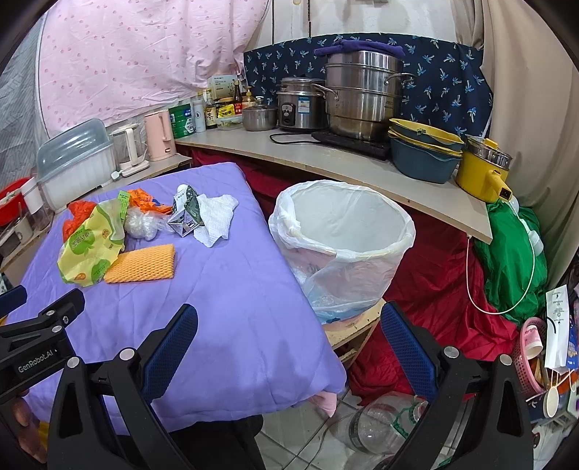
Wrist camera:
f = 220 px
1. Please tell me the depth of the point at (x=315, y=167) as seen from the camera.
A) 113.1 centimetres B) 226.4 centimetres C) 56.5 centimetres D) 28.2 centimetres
C) 56.5 centimetres
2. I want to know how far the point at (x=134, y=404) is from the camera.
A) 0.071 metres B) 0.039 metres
B) 0.039 metres
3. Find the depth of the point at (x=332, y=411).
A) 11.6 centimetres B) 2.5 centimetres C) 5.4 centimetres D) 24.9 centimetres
D) 24.9 centimetres
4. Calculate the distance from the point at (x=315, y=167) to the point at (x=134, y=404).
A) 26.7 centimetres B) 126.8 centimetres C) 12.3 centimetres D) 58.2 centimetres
D) 58.2 centimetres
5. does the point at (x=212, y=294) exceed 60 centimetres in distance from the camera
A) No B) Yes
A) No
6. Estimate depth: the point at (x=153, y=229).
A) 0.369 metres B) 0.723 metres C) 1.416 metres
A) 0.369 metres
